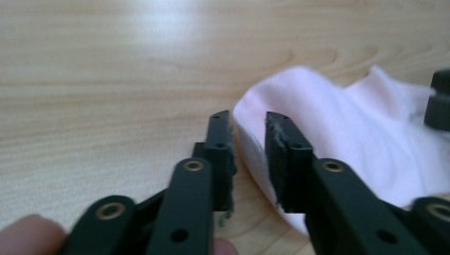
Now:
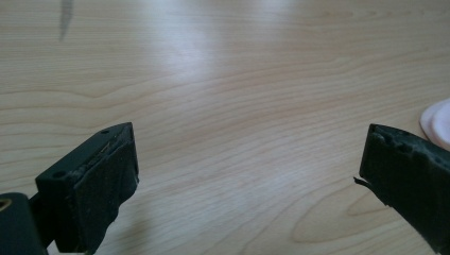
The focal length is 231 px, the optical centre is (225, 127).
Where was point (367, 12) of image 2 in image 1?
[363, 49]
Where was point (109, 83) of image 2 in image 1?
out of view
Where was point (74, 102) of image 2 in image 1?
out of view
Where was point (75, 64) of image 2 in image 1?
out of view
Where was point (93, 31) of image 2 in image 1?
out of view
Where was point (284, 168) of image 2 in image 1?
out of view
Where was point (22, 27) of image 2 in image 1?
out of view
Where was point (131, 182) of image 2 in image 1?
on the gripper
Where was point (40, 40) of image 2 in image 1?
out of view
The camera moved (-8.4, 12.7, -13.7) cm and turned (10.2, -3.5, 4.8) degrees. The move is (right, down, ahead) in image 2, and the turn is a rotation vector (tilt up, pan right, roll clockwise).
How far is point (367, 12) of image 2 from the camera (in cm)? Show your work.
Match in image 1: (363, 49)
Lens distortion: small
With the camera's turn undone = (363, 49) rotated by (-10.2, 3.5, -4.8) degrees = (370, 79)
Parallax in y = 79 − 12 = 67 px
Pixels from centre = 79 − 127 = -48 px
Depth = (focal length × move down − pixels from centre × move ahead) / parallax = (231 × 12.7 − (-48) × (-13.7)) / 67 = (2933.7 − 657.6) / 67 = 2276.1 / 67 = 34.0 cm
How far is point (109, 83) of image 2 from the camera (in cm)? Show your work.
Match in image 1: out of view, so can't triangulate
Depth ≈ 15.8 cm
